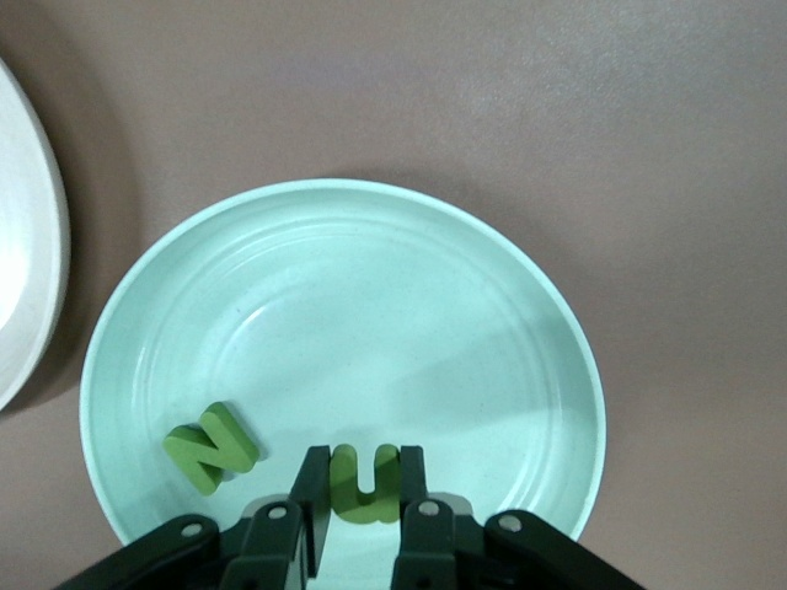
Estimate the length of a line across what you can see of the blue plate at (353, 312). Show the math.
True span ~ 18.4 cm
Opposite edges: (86, 361), (591, 357)
Span in pixels = sqrt((591 - 86)**2 + (361 - 357)**2) = 505 px
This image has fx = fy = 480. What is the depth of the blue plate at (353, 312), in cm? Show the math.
Depth = focal length * true span / span in pixels = 480 * 18.4 / 505 = 17.5 cm
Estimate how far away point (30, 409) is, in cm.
21.2
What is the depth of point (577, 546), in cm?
10.1
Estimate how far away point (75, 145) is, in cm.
18.7
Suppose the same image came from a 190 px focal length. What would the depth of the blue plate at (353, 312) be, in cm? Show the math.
Depth = focal length * true span / span in pixels = 190 * 18.4 / 505 = 6.9 cm
